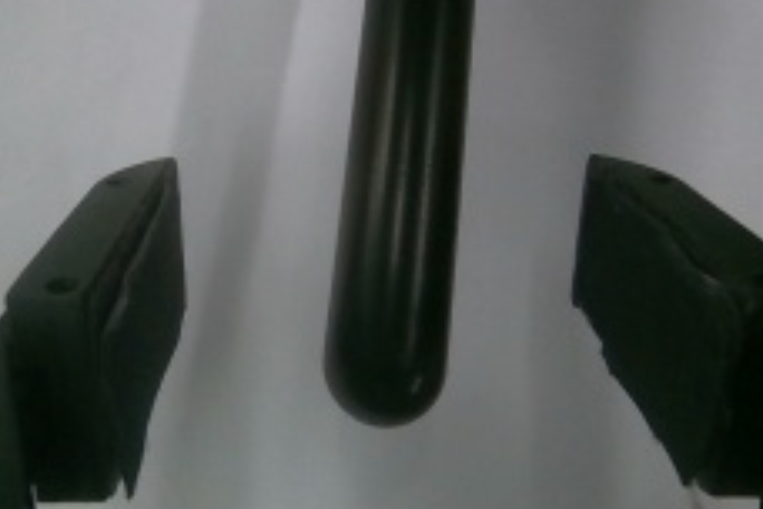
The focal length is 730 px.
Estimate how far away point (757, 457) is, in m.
0.07
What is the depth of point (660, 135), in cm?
15.9
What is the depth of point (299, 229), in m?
0.15
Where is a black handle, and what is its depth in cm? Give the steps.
Location: (386, 336)
Edges: (353, 139), (459, 151)
Span in the image = sqrt((459 - 353)**2 + (151 - 139)**2) = 107 px
Physical span ~ 1.4 cm
Depth = focal length * physical span / span in the image = 730 * 1.4 / 107 = 9.6 cm
